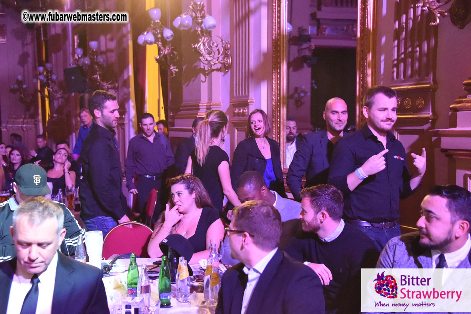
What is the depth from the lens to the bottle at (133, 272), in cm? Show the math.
Edge pixels: (134, 253), (131, 296)
True size parallel to the image plane ≈ 19.8 cm
Size in the image = sqrt((134 - 131)^2 + (296 - 253)^2) = 43 px
Focal length ≈ 680 px
Depth = focal length * true size / size in the image = 680 * 19.8 / 43 = 313.1 cm
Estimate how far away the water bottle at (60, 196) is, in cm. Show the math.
Edge pixels: (59, 188), (60, 202)
True size parallel to the image plane ≈ 15.1 cm
Size in the image = sqrt((60 - 59)^2 + (202 - 188)^2) = 14 px
Depth = focal length * true size / size in the image = 680 * 15.1 / 14 = 733.4 cm
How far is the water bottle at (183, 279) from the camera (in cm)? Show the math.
Edge pixels: (182, 256), (183, 302)
True size parallel to the image plane ≈ 21.1 cm
Size in the image = sqrt((183 - 182)^2 + (302 - 256)^2) = 46 px
Depth = focal length * true size / size in the image = 680 * 21.1 / 46 = 311.9 cm
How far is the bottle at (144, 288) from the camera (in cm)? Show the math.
Edge pixels: (144, 264), (144, 307)
True size parallel to the image plane ≈ 19.1 cm
Size in the image = 307 - 264 = 43 px
Depth = focal length * true size / size in the image = 680 * 19.1 / 43 = 302.0 cm
